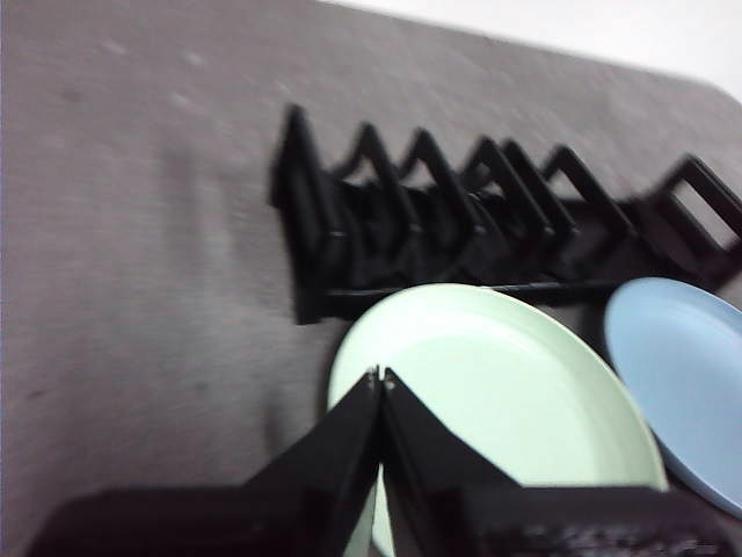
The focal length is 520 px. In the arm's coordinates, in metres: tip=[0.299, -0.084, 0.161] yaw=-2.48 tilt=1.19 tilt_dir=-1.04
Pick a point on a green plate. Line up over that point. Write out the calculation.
Green plate: at (499, 407)
Where the gripper would land: below the picture
Gap right in the picture ≈ 0.127 m
Gap up in the picture ≈ 0.108 m
Picture right, in the arm's axes = (cos(yaw), sin(yaw)) = (cos(-2.48), sin(-2.48)) = (-0.789, -0.614)
Picture up, in the arm's axes = (-sin(yaw), cos(yaw)) = (0.614, -0.789)
Move = gap right * picture right + gap up * picture up = 0.127 * (-0.789, -0.614) + 0.108 * (0.614, -0.789) = (-0.034, -0.163) m
New position = tip + move = (0.299, -0.084) + (-0.034, -0.163) = (0.265, -0.247) m
Length of the move = sqrt((-0.034)^2 + (-0.163)^2) = 0.167 m
Already lined up (within 0.02 m)? 0.167 >= 0.02, so no
